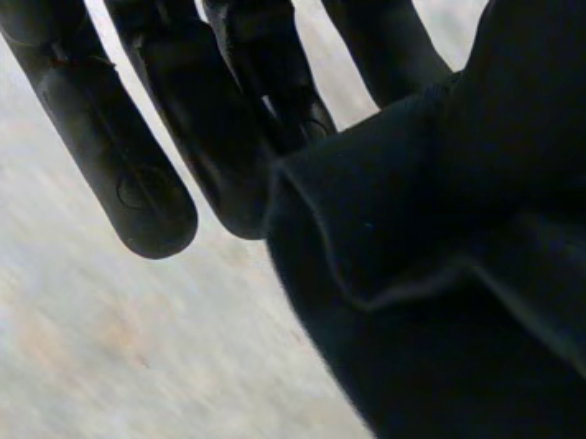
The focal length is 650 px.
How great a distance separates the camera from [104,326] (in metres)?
0.521

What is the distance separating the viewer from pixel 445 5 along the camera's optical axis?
60.5 centimetres

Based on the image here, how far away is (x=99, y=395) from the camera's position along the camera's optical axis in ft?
1.665

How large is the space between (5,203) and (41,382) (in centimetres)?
15.0

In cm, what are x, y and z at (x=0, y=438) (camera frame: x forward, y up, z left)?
(49.7, -16.8, 22.3)

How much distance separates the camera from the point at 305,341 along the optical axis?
0.524 metres

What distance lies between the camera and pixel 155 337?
52.0cm

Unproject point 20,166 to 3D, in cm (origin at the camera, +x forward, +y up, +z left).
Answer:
(55.0, 4.3, 22.5)

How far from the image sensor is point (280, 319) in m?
0.527

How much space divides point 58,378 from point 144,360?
6.7 centimetres

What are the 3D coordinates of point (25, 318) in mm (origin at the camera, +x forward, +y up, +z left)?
(520, -79, 212)

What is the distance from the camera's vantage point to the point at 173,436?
1.647ft

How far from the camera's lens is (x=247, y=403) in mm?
510

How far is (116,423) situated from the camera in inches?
19.80
